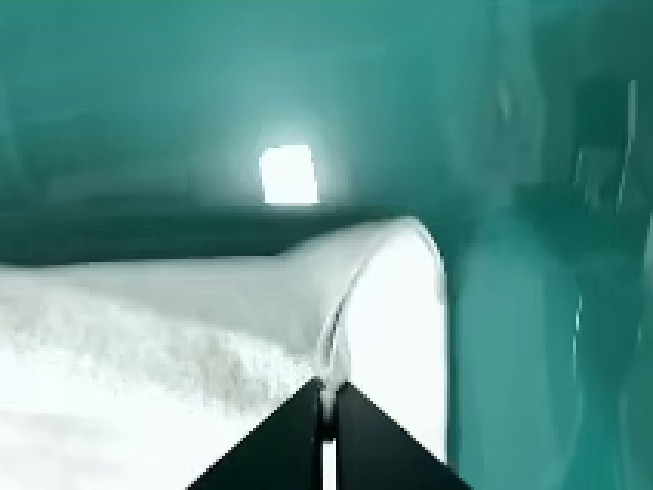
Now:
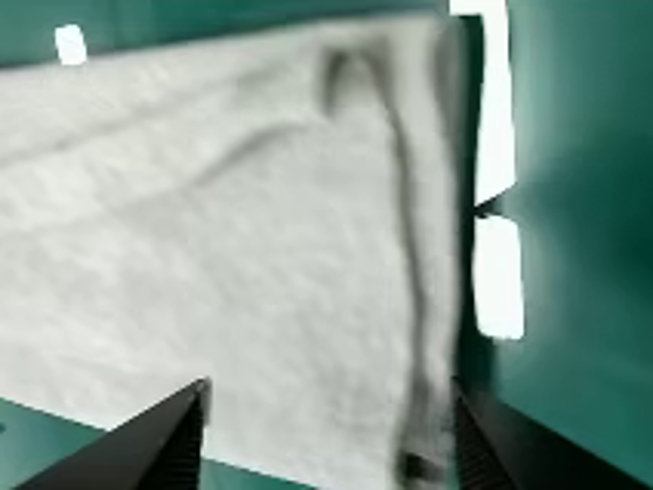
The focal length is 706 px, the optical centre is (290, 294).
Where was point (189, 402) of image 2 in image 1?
on the gripper
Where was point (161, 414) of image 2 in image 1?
on the gripper
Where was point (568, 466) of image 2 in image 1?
on the gripper
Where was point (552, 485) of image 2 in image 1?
on the gripper
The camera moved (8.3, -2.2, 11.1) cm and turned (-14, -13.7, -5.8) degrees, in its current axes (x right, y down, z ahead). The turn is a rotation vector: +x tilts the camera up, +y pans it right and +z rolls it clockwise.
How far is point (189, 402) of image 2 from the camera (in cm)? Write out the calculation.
Match in image 1: it moves with the camera, so can't triangulate
Estimated depth ~ 15.3 cm
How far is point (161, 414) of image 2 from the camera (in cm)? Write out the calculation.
Match in image 1: it moves with the camera, so can't triangulate
Estimated depth ~ 14.5 cm
